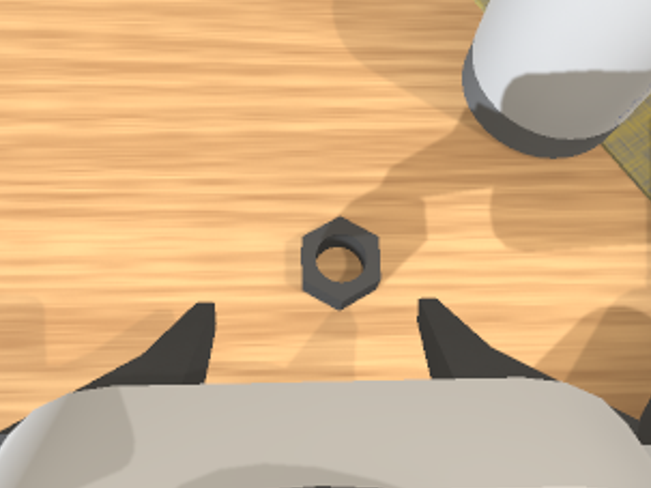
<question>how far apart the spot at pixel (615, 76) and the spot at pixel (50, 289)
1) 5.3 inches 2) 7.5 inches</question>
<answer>2</answer>
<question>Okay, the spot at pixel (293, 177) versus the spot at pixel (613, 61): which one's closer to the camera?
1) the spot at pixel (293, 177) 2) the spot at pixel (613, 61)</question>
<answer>2</answer>
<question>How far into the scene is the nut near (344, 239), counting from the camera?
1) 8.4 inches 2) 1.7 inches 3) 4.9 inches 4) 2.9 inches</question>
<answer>1</answer>
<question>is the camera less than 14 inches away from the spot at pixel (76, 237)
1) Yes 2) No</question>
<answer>1</answer>
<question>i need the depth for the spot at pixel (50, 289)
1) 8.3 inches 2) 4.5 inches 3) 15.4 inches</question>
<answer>1</answer>
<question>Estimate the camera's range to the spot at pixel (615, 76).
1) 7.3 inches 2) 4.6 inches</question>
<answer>1</answer>
